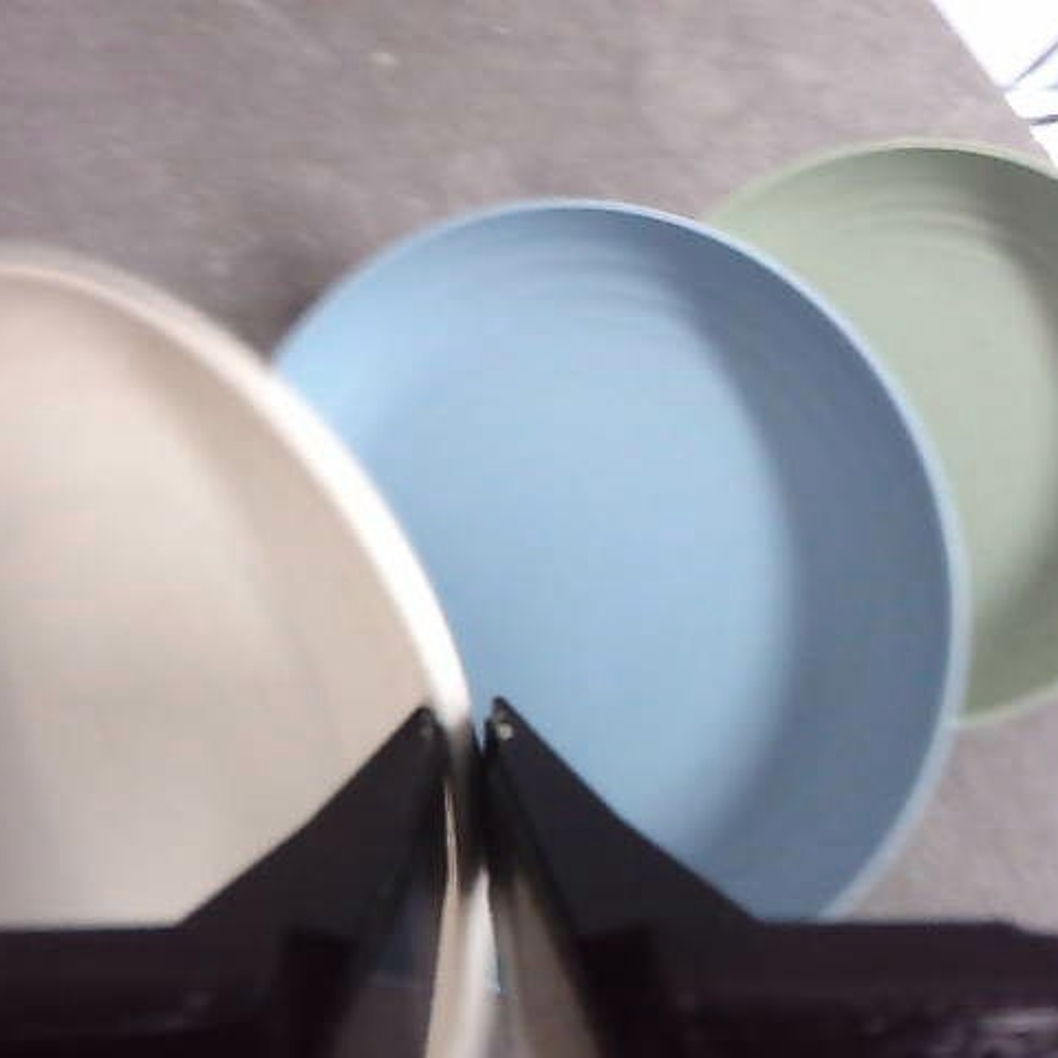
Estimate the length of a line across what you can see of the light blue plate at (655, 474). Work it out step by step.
Physical size ~ 17.2 cm
Opposite edges: (492, 212), (868, 871)
Size in pixels = sqrt((868 - 492)**2 + (871 - 212)**2) = 759 px
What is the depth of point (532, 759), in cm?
11.0
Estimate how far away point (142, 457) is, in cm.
16.0
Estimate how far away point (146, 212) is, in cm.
38.6
